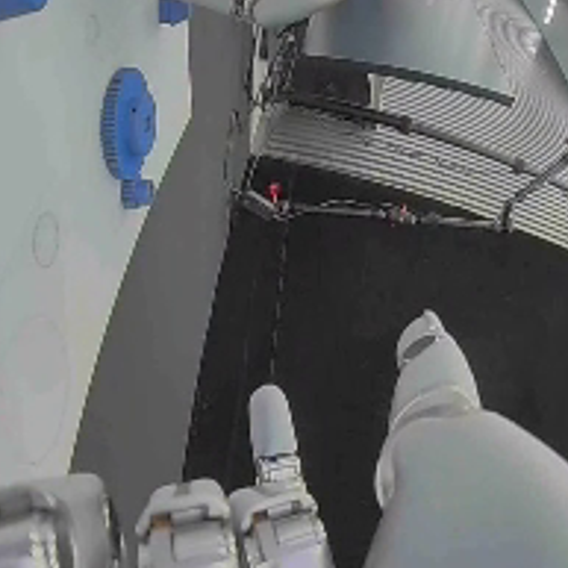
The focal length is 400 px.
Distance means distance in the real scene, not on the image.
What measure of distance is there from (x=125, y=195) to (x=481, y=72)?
0.679m

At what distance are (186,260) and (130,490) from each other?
247 millimetres

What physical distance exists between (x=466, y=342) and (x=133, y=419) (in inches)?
39.11

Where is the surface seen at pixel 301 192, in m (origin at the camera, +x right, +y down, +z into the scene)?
(0.047, -0.217, 1.203)

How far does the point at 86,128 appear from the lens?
0.241 metres

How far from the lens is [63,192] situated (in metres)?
0.224

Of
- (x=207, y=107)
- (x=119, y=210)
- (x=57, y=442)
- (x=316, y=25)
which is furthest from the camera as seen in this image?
(x=316, y=25)

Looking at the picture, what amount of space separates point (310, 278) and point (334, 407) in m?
0.303

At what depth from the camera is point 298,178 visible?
3.966 feet

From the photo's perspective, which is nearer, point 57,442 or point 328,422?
point 57,442

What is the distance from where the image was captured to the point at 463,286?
1.167m

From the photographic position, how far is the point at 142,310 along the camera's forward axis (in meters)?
0.378

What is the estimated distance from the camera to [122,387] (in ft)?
1.093

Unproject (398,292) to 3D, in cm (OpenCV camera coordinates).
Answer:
(32.8, 1.4, 112.5)

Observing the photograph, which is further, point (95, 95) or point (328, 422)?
point (328, 422)

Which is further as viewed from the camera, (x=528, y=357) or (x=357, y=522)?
(x=528, y=357)

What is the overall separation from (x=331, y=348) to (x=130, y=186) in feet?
2.593

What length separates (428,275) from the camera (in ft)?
3.834

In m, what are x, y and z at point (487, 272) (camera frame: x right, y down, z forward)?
(0.658, -0.058, 1.207)

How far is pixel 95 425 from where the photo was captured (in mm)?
282

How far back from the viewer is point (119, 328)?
0.323 meters

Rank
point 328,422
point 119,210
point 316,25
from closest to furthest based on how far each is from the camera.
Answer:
1. point 119,210
2. point 316,25
3. point 328,422

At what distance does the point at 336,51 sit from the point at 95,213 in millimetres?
515
